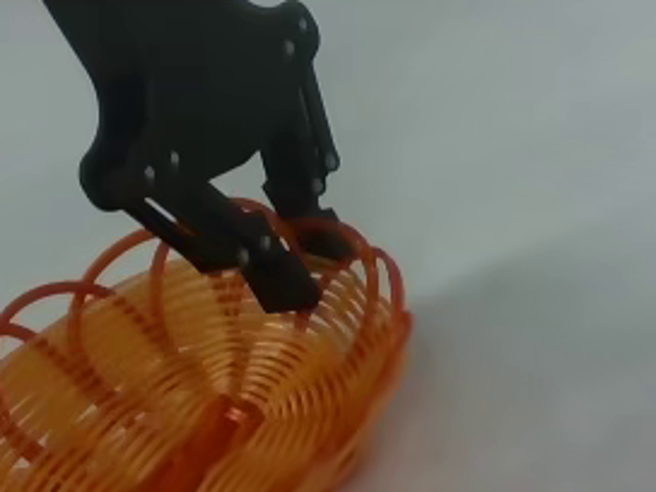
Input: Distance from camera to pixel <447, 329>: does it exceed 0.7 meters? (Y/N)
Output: N
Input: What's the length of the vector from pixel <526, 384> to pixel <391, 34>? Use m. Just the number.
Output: 0.263
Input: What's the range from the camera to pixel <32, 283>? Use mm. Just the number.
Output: 588
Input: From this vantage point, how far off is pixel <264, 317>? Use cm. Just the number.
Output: 47.4
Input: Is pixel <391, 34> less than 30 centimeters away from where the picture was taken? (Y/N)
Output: N
